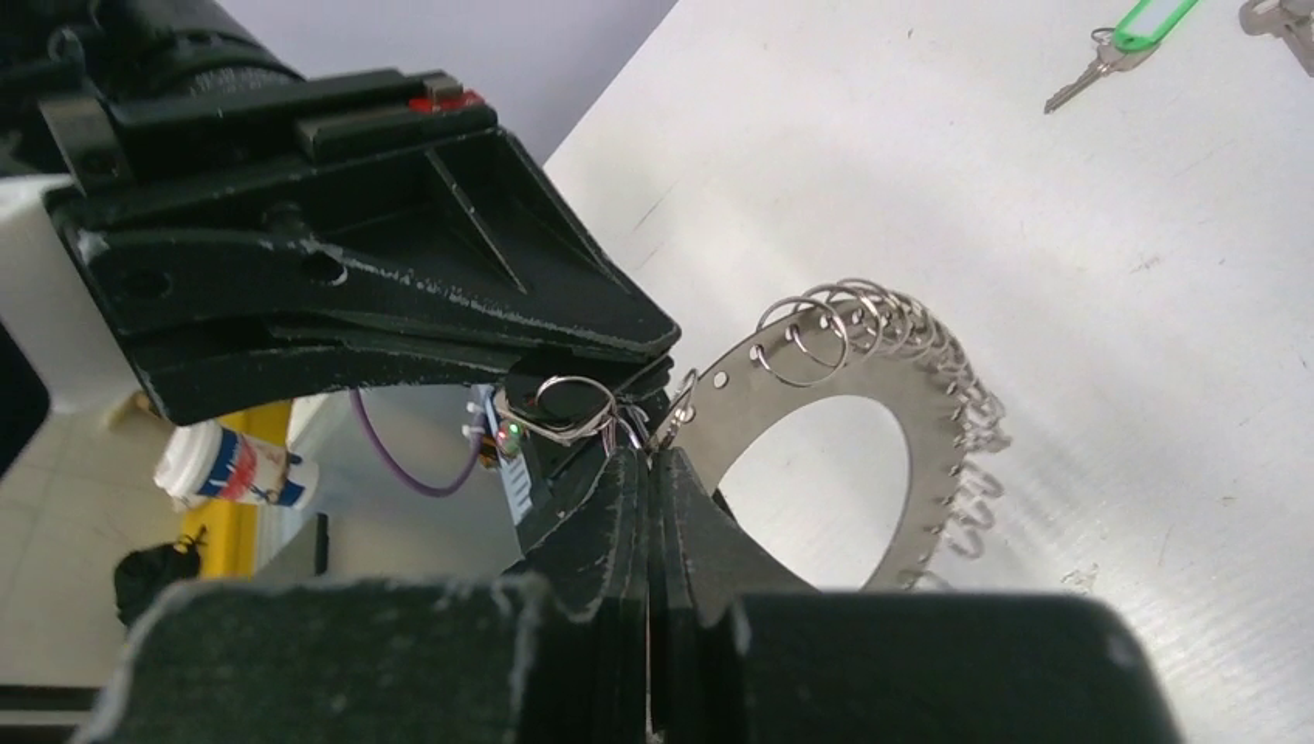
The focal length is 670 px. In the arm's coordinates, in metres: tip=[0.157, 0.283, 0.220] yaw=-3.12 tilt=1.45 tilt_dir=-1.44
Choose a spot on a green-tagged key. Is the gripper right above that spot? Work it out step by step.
Green-tagged key: at (1124, 42)
Going straight down, the gripper lands at: (983, 601)
Error right in the picture ≈ 0.130 m
Error up in the picture ≈ 0.253 m
Picture right, in the arm's axes = (cos(yaw), sin(yaw)) = (cos(-3.12), sin(-3.12)) = (-1.000, -0.022)
Picture up, in the arm's axes = (-sin(yaw), cos(yaw)) = (0.022, -1.000)
Move = error right × picture right + error up × picture up = 0.130 × (-1.000, -0.022) + 0.253 × (0.022, -1.000) = (-0.124, -0.256) m
New position = tip + move = (0.157, 0.283) + (-0.124, -0.256) = (0.033, 0.027) m
Distance to move = √((-0.124)² + (-0.256)²) = 0.284 m
Lined up (within 0.02 m)? 0.284 ≥ 0.02, so no
